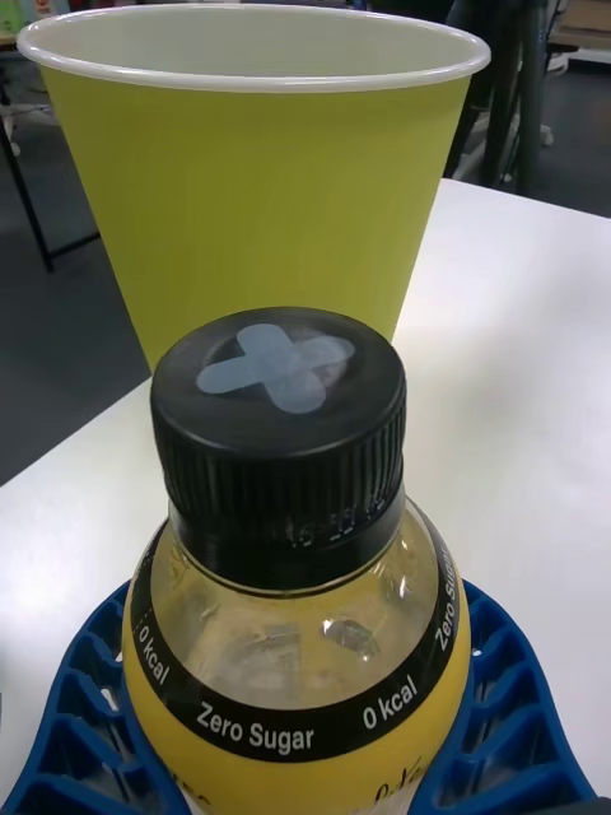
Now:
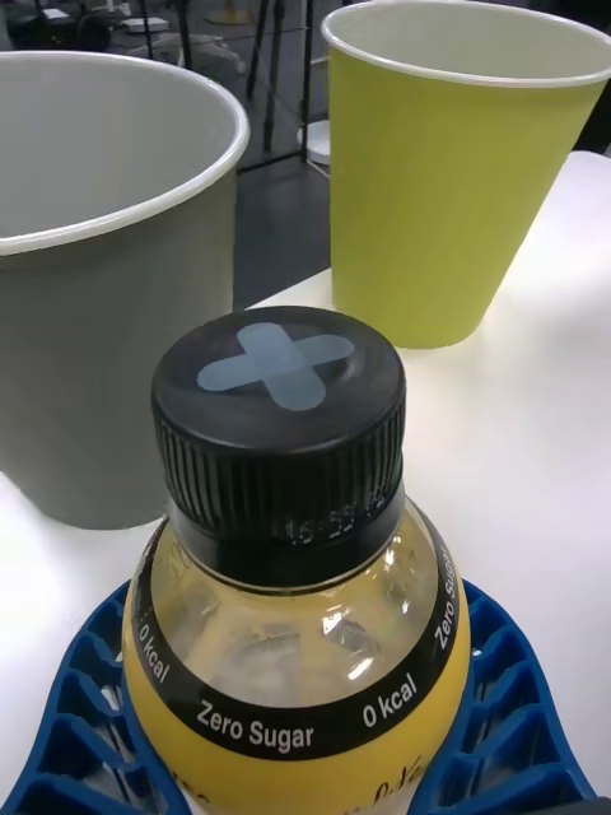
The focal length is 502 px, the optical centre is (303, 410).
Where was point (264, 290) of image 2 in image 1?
[133, 366]
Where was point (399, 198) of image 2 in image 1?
[205, 285]
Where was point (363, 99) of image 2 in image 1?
[101, 143]
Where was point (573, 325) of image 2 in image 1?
[480, 390]
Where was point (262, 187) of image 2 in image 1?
hidden
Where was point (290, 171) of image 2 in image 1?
hidden
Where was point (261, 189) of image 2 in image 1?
hidden
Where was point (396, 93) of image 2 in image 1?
[144, 125]
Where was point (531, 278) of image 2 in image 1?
[416, 335]
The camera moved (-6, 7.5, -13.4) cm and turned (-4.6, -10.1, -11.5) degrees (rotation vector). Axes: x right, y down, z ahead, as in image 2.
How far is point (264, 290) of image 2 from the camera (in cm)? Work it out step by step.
In image 1: (133, 366)
Lens distortion: small
Corrected for the turn = (133, 366) rotated by (4.6, 10.1, 11.5) degrees = (241, 304)
Parallax in x = 241 − 264 = -23 px
Pixels from centre = 241 − 303 = -62 px
Depth = (focal length × move right − pixels from centre × move ahead) / parallax = (502 × (-6) − (-62) × (-13.4)) / (-23) = (-3012 − 830.8) / (-23) = -3842.8 / (-23) = 167.1 cm
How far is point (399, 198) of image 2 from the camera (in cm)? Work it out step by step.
In image 1: (205, 285)
Lens distortion: small
Corrected for the turn = (205, 285) rotated by (4.6, 10.1, 11.5) degrees = (324, 235)
Parallax in x = 324 − 399 = -75 px
Pixels from centre = 324 − 303 = 21 px
Depth = (focal length × move right − pixels from centre × move ahead) / parallax = (502 × (-6) − 21 × (-13.4)) / (-75) = (-3012 − (-281.4)) / (-75) = -2730.6 / (-75) = 36.4 cm
